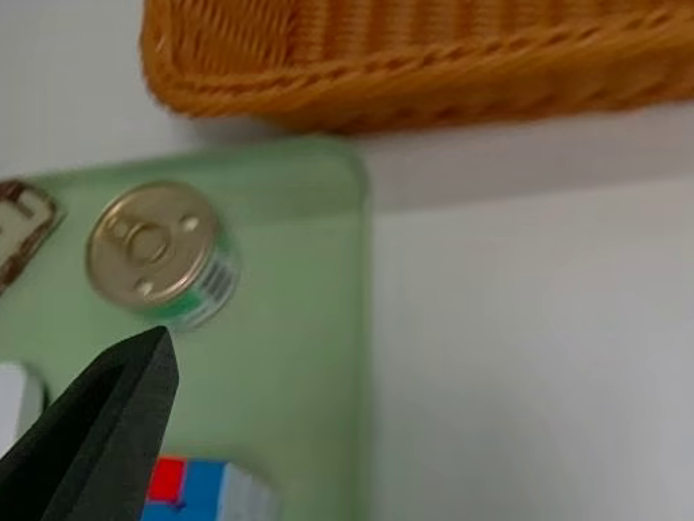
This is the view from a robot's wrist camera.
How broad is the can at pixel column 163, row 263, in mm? roughly 72 millimetres
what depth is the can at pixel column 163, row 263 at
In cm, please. roughly 40.3 centimetres
